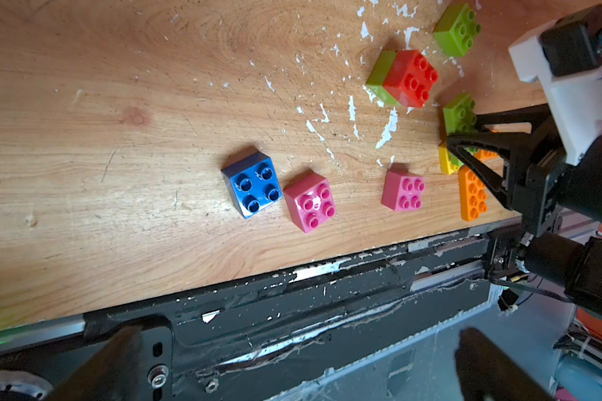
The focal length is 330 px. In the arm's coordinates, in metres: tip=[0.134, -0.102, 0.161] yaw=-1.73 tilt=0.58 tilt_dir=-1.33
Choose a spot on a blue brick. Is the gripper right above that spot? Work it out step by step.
Blue brick: pixel (252, 181)
Where the gripper would land: (181, 189)
Offset right in the image ≈ 0.042 m
Offset up in the image ≈ 0.005 m
Image right, in the arm's axes = (cos(yaw), sin(yaw)) = (cos(-1.73), sin(-1.73)) = (-0.159, -0.987)
Image up, in the arm's axes = (-sin(yaw), cos(yaw)) = (0.987, -0.159)
Move = offset right · image right + offset up · image up = 0.042 · (-0.159, -0.987) + 0.005 · (0.987, -0.159) = (-0.002, -0.042) m
Target = tip + move = (0.134, -0.102) + (-0.002, -0.042) = (0.132, -0.144) m
Length of the move = √((-0.002)² + (-0.042)²) = 0.042 m
Lined up (within 0.02 m)? 0.042 ≥ 0.02, so no
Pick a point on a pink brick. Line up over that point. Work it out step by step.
Pink brick: pixel (307, 195)
Where the gripper would land: (181, 189)
Offset right in the image ≈ 0.086 m
Offset up in the image ≈ -0.014 m
Image right, in the arm's axes = (cos(yaw), sin(yaw)) = (cos(-1.73), sin(-1.73)) = (-0.159, -0.987)
Image up, in the arm's axes = (-sin(yaw), cos(yaw)) = (0.987, -0.159)
Move = offset right · image right + offset up · image up = 0.086 · (-0.159, -0.987) + (-0.014) · (0.987, -0.159) = (-0.027, -0.083) m
Target = tip + move = (0.134, -0.102) + (-0.027, -0.083) = (0.107, -0.185) m
Length of the move = √((-0.027)² + (-0.083)²) = 0.087 m
Lined up before the move (within 0.02 m)? 0.087 ≥ 0.02, so no
